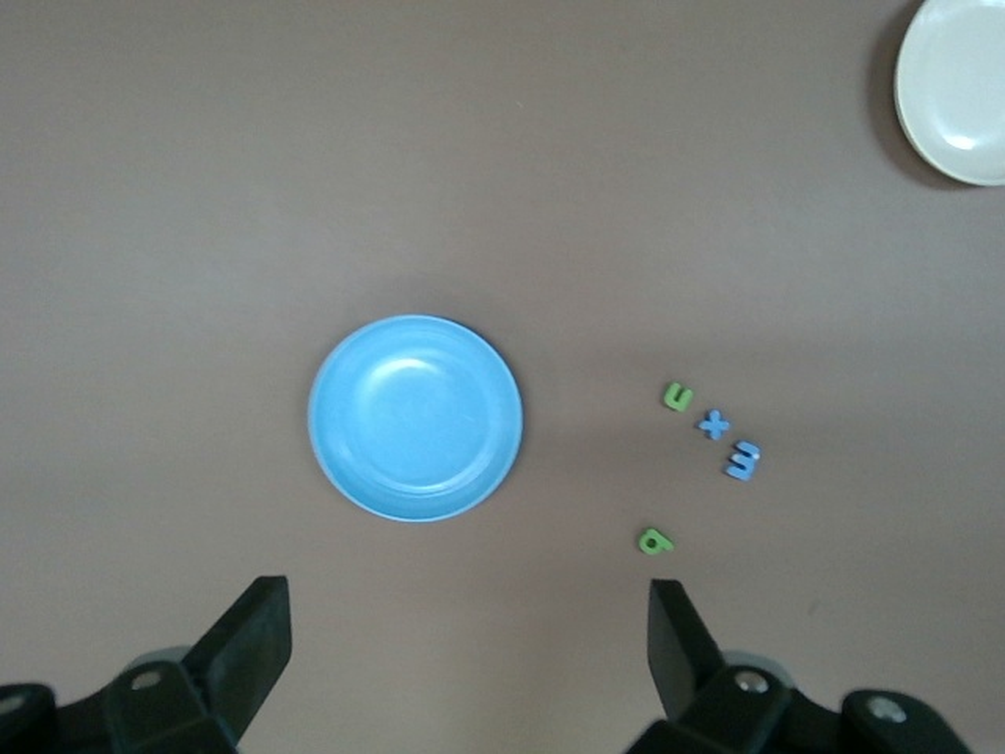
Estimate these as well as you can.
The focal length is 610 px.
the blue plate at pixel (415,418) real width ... 20.3 cm
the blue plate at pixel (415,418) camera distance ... 59.7 cm
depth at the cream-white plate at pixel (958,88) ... 57.7 cm
